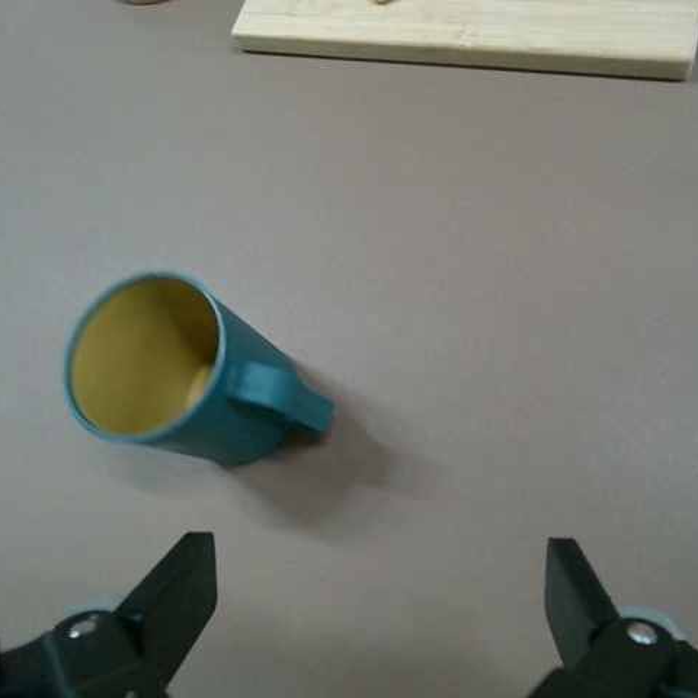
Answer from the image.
> distance from camera to the dark teal cup?
314 mm.
> What gripper opening do I need for the dark teal cup?
I'd say 69 mm.
> What would a ruler say the dark teal cup is, lengthwise?
Maybe 115 mm.
> Judging from the image, how far is the rectangular wooden cutting board seen at [598, 37] from the dark teal cup seen at [166, 371]?
Around 334 mm, point to point.
> The rectangular wooden cutting board — depth?
It's roughly 355 mm from the lens.
